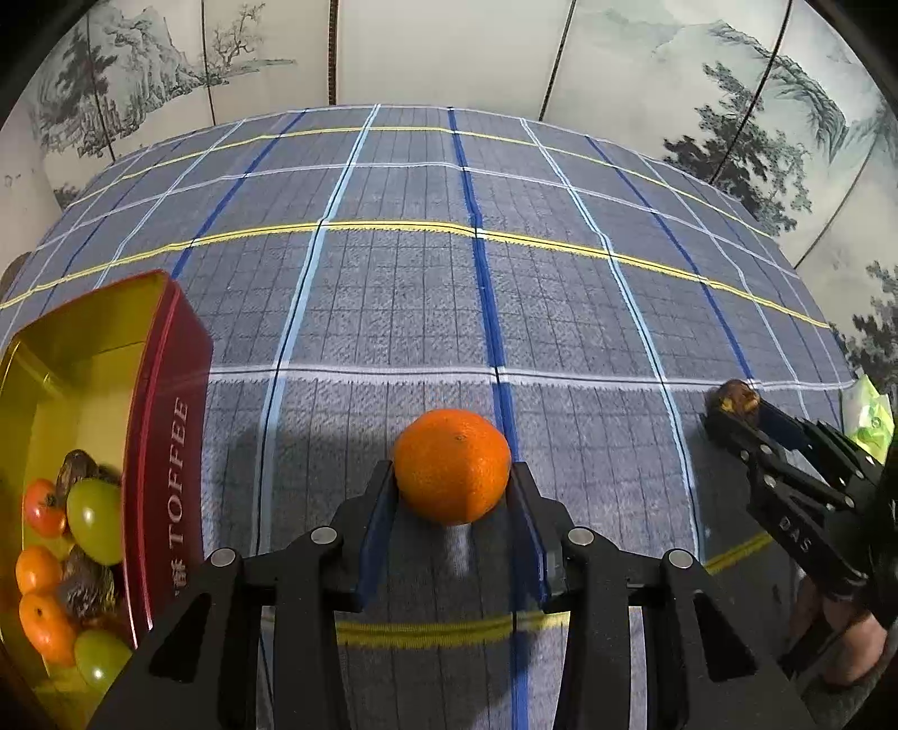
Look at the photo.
Q: Before I do anything, I need to know how wide the orange mandarin is.
Options: 37 mm | 65 mm | 116 mm
A: 37 mm
Q: Can you measure the blue plaid cloth located at (426, 292) to the orange mandarin located at (452, 464)?
Options: 472 mm | 54 mm | 229 mm | 112 mm
A: 112 mm
Q: Estimate the distance that separates the brown fruit located at (737, 397) and the red toffee tin located at (168, 438).
Options: 281 mm | 561 mm
A: 281 mm
Q: I want the one farther from the camera, the brown fruit or the red toffee tin.
Options: the red toffee tin | the brown fruit
A: the brown fruit
Q: Who is nearer to the camera, the orange mandarin or the blue plaid cloth?
Options: the blue plaid cloth | the orange mandarin
A: the orange mandarin
